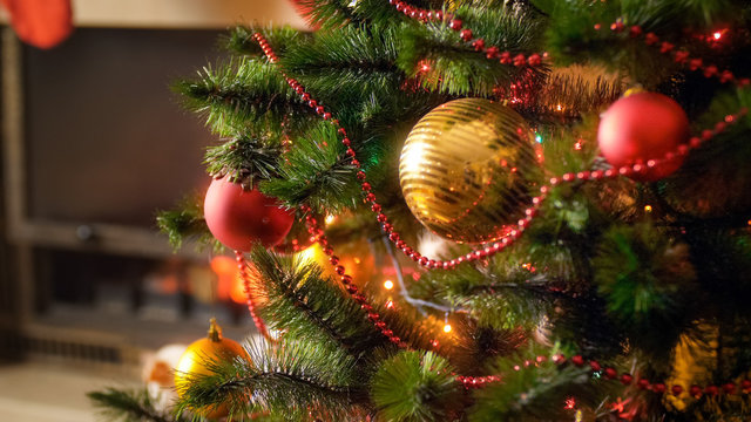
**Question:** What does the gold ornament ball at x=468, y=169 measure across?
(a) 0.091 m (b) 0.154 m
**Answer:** (a)

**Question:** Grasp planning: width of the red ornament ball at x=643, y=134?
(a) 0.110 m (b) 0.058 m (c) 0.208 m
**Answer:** (b)

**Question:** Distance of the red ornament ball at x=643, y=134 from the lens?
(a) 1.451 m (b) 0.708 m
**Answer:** (b)

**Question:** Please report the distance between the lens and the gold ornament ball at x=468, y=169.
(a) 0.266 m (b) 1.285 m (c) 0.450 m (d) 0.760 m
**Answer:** (d)

